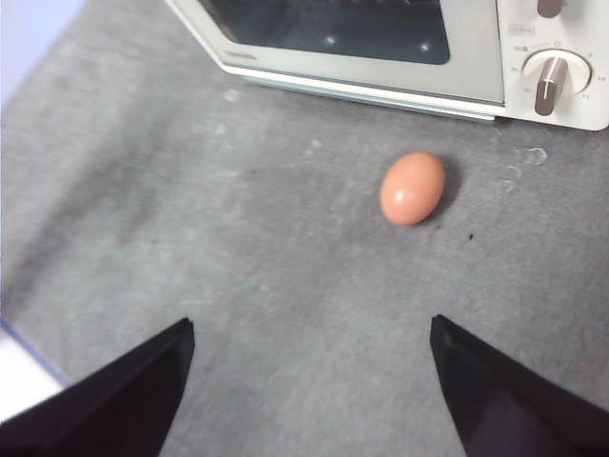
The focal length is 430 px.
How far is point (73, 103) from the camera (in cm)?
62.3
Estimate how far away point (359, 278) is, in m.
0.33
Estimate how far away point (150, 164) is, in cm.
49.3
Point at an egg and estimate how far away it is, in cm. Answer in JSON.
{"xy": [413, 183], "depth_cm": 30.9}
